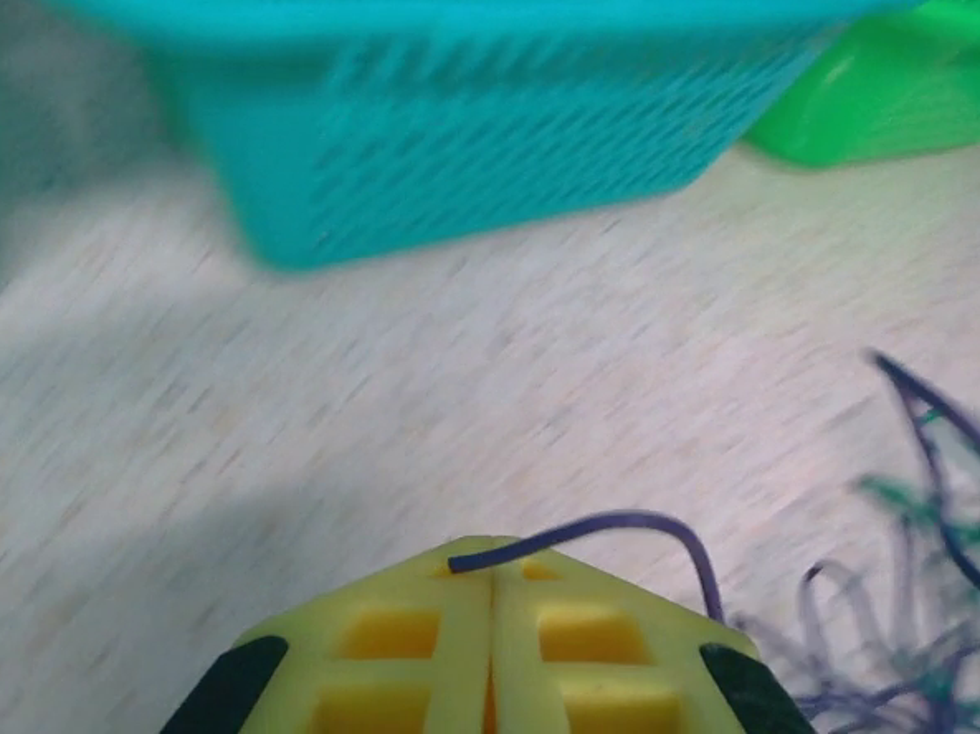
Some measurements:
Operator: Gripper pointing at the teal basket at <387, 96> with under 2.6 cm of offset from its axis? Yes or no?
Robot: No.
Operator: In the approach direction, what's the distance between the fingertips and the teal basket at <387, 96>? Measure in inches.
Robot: 3.5
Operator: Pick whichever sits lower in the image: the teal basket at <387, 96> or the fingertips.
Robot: The fingertips.
